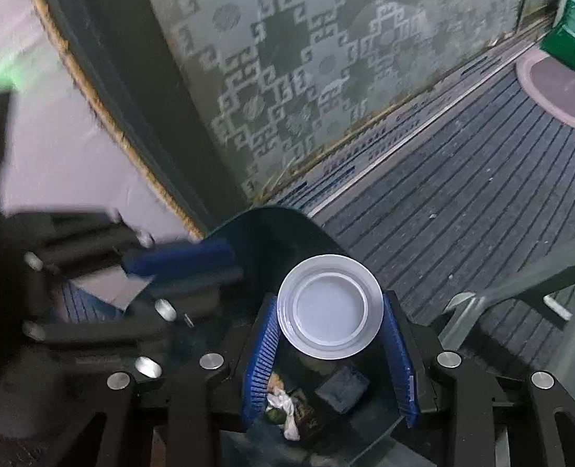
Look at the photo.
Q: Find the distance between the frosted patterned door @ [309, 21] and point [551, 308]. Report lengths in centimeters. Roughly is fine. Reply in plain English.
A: The straight-line distance between the frosted patterned door @ [309, 21] and point [551, 308] is 47 centimeters.
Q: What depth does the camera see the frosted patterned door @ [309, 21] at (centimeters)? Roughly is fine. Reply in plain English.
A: The depth of the frosted patterned door @ [309, 21] is 30 centimeters.
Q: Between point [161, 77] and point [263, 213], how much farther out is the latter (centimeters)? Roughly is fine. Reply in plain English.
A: Along the optical axis, point [263, 213] lies beyond point [161, 77] by 6 centimeters.
